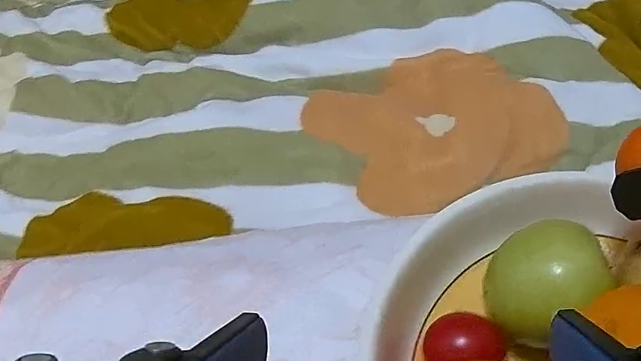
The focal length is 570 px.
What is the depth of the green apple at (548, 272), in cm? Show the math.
Physical size ~ 5.3 cm
Endpoints: (495, 321), (592, 233)
Apparent size = sqrt((592 - 495)**2 + (321 - 233)**2) = 131 px
Distance = focal length * physical size / apparent size = 570 * 5.3 / 131 = 23.1 cm
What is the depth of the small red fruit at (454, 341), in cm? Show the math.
Physical size ~ 3.2 cm
Endpoints: (422, 347), (503, 332)
Apparent size = sqrt((503 - 422)**2 + (347 - 332)**2) = 82 px
Distance = focal length * physical size / apparent size = 570 * 3.2 / 82 = 22.2 cm
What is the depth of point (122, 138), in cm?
60.3
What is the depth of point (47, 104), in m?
0.63
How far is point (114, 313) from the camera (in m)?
0.25
